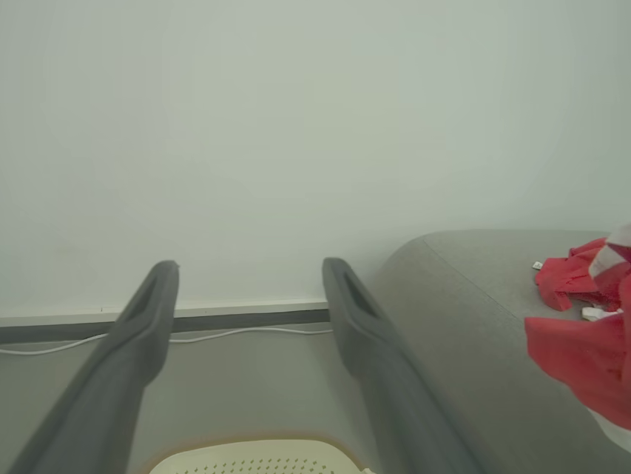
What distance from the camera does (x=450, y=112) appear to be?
2.268 ft

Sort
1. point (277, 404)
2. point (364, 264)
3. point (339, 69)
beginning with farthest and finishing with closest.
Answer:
point (364, 264) > point (277, 404) > point (339, 69)

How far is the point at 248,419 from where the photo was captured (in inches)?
24.62

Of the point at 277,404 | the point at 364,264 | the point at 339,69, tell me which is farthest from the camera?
the point at 364,264

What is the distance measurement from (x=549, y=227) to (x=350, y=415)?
732 millimetres

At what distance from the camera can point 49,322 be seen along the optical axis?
1.962 feet

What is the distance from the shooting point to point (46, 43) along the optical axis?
0.379 m

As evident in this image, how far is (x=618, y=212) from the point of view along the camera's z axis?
1.125 metres

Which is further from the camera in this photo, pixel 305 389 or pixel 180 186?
pixel 305 389

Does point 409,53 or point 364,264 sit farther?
point 364,264

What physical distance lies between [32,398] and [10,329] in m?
0.138

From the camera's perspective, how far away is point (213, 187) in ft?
1.932

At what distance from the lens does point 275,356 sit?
76.2 cm

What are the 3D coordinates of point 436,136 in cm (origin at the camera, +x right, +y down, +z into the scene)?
(22.4, -18.8, 71.1)

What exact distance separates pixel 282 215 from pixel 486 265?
13.30 inches

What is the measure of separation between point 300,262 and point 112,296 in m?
0.378

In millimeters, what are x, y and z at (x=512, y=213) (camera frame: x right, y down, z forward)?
(466, -57, 944)

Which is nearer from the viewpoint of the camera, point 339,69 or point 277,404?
point 339,69

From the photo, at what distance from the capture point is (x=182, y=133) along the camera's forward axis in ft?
1.689

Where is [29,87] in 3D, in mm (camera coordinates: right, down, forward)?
(-363, -190, 395)

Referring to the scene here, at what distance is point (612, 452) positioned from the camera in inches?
15.76

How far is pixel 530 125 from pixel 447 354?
1.680ft

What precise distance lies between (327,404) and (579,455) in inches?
15.19
